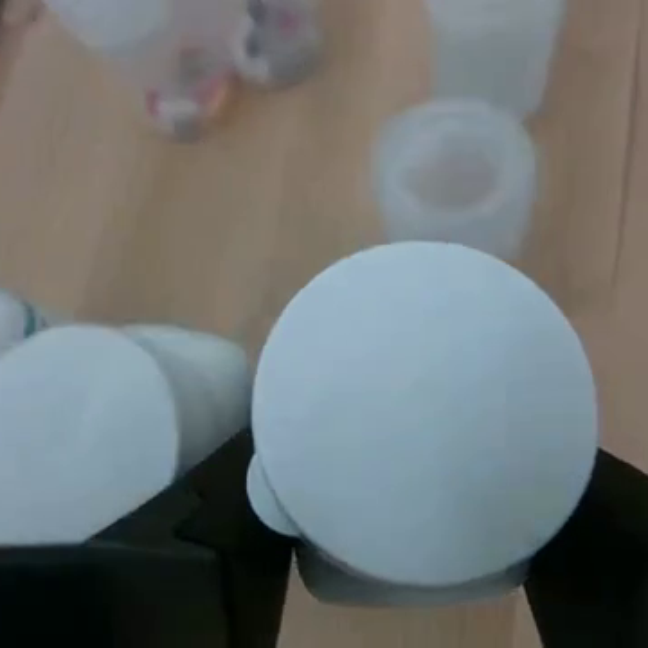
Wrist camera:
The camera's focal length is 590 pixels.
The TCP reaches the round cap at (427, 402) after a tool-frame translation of 0.0cm to the right, 2.4cm up and 3.6cm back.
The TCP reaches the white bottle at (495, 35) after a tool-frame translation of 2.7cm to the right, 7.4cm up and 5.8cm forward.
